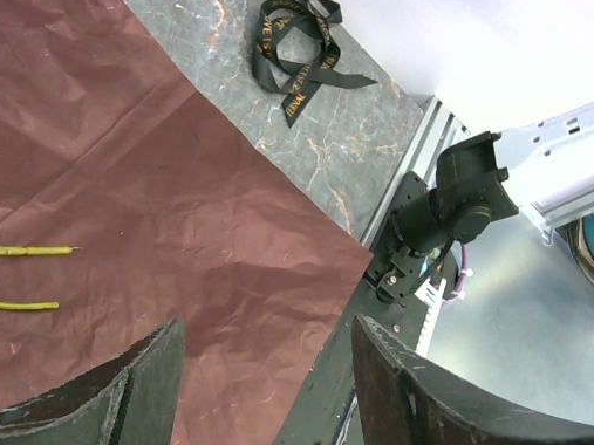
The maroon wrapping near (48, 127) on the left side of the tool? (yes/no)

yes

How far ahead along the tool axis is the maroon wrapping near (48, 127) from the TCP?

about 24.5 cm

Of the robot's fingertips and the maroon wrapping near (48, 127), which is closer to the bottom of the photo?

the robot's fingertips

